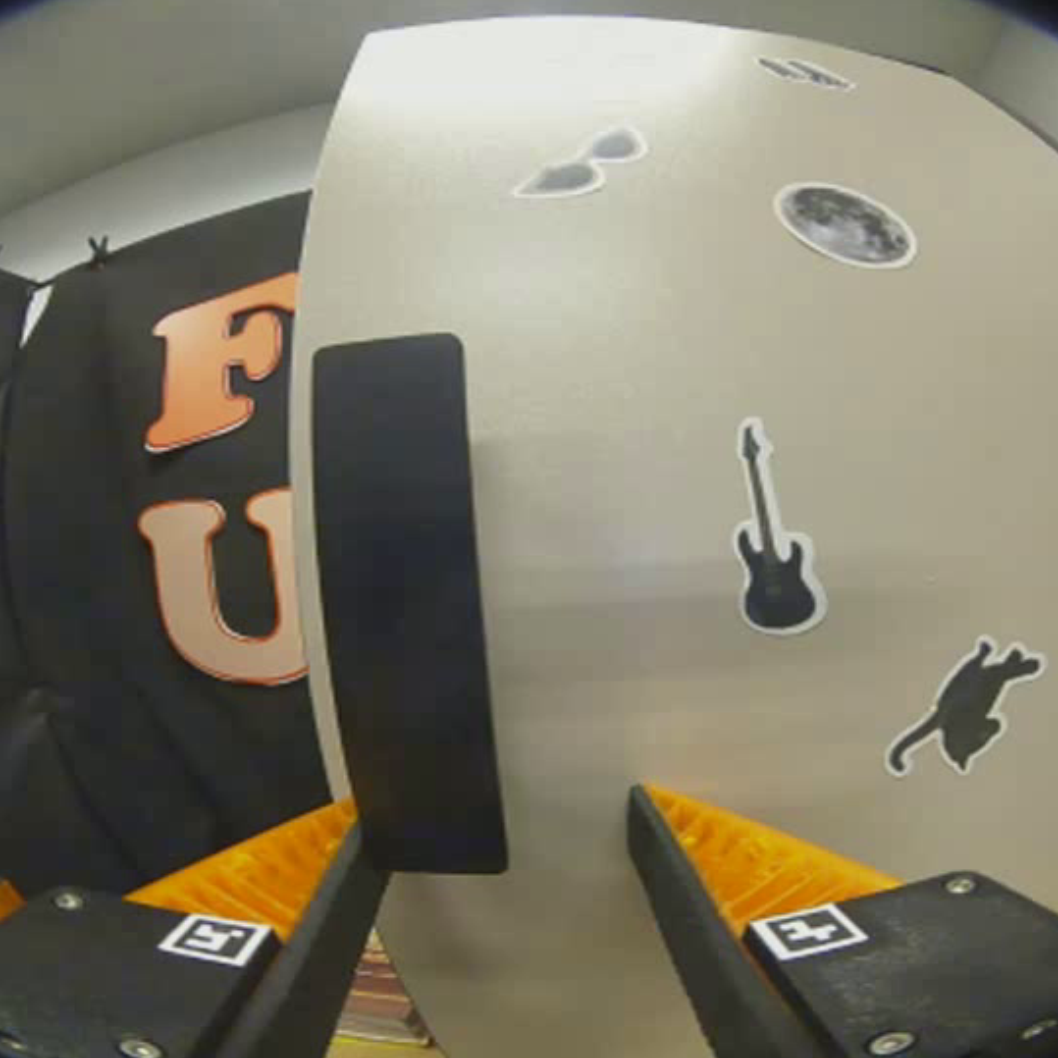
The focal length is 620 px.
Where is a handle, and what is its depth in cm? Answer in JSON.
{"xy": [405, 617], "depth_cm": 11.3}
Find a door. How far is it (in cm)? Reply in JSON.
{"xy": [813, 778], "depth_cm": 14.1}
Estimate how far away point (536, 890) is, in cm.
14.2
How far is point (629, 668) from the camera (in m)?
0.146
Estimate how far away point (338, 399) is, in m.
0.113
